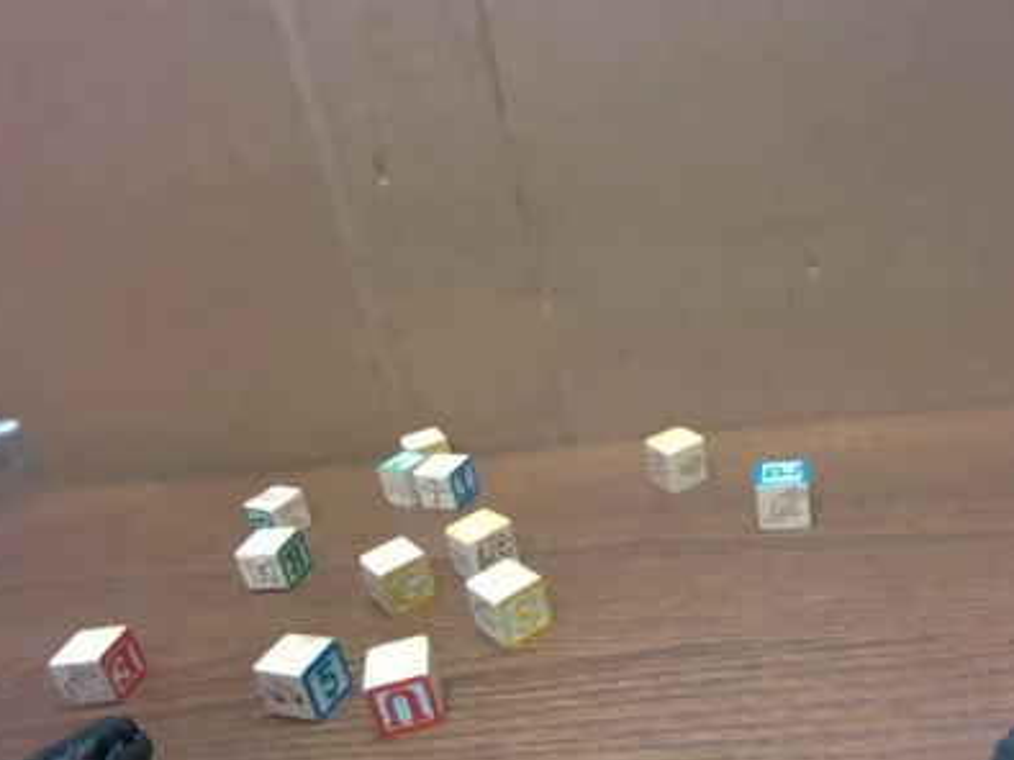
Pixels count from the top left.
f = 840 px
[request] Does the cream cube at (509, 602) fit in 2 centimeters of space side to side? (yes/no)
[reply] no
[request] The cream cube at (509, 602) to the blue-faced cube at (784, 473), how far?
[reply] Roughly 17.6 centimeters in a straight line.
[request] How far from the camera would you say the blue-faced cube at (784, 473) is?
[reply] Roughly 48.2 centimeters from the viewpoint.
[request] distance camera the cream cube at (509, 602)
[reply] About 42.3 centimeters.
